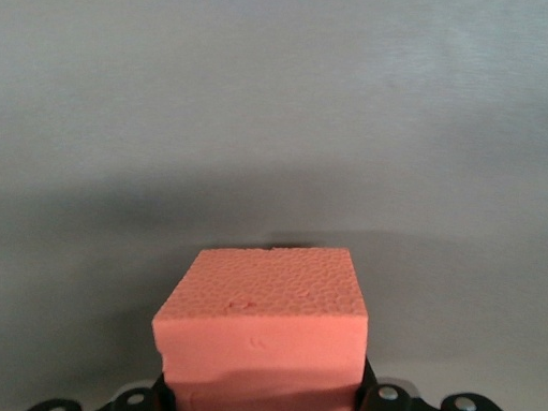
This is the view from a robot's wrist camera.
From this vantage point, how far off is the point at (384, 84)? (Unit: millimeters)
Answer:
Approx. 187 millimeters.
Please identify which of the point at (501, 0) and the point at (79, 182) is nearest the camera.
Answer:
The point at (501, 0).
What's the range from the camera to the point at (180, 365)? (Unit: millimeters)
Answer:
Approx. 115 millimeters.
how much farther is the point at (298, 201) compared to the point at (323, 328)
(Unit: millimeters)
Answer:
Approx. 94 millimeters.
Could you work out the distance between the point at (79, 182) and the point at (323, 328)? (Unit: millimeters)
Answer:
Approx. 160 millimeters.
Estimate, in the real 3D scene, the distance from the point at (298, 201) to the point at (384, 84). (Unit: millimeters)
Answer:
Approx. 68 millimeters.
I'd like the distance from the camera to the point at (425, 379). (Unit: millimeters)
Answer:
Approx. 210 millimeters.
Measure the straight-line distance from the point at (425, 379) to the point at (501, 0). (Unit: millimeters)
Answer:
Approx. 185 millimeters.
